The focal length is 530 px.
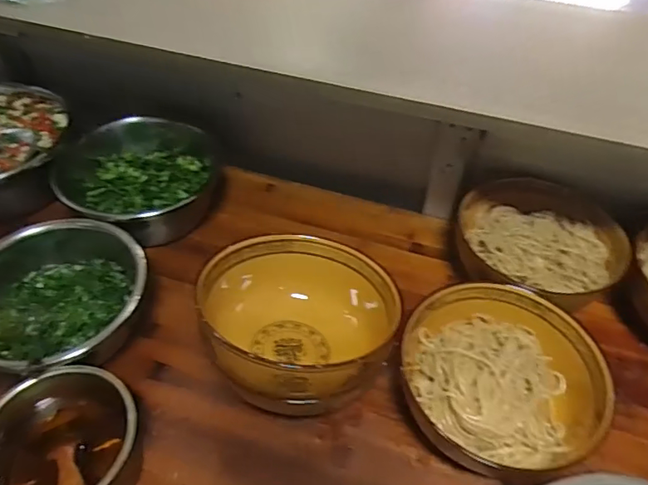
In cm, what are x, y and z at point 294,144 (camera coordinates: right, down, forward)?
(-4.5, -15.0, 80.1)

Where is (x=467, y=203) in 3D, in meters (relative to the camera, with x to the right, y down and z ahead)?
(0.183, -0.049, 0.671)

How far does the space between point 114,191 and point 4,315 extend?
0.714ft

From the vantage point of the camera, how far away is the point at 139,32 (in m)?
0.759

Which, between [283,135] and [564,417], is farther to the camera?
[283,135]

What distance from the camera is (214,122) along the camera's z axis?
0.783 m

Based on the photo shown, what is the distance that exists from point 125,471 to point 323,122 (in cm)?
51.5

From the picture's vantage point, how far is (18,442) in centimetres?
48.2

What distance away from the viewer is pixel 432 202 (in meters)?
0.764

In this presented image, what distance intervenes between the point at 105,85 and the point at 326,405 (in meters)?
0.525

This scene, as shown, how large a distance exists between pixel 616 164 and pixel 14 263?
0.770m

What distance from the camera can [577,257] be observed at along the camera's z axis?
628 millimetres

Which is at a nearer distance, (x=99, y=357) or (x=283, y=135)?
(x=99, y=357)

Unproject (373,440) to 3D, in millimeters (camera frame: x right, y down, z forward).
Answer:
(51, 203, 539)

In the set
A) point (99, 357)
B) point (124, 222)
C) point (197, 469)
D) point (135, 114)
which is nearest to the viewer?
point (197, 469)

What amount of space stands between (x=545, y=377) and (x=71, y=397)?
477 mm

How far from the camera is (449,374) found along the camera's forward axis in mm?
515

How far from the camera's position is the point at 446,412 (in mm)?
504

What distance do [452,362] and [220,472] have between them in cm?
25.3

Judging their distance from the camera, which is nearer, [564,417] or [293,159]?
[564,417]

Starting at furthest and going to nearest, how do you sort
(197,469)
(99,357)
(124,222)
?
(124,222) > (99,357) > (197,469)

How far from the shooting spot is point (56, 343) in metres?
0.558

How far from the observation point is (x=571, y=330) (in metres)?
0.542
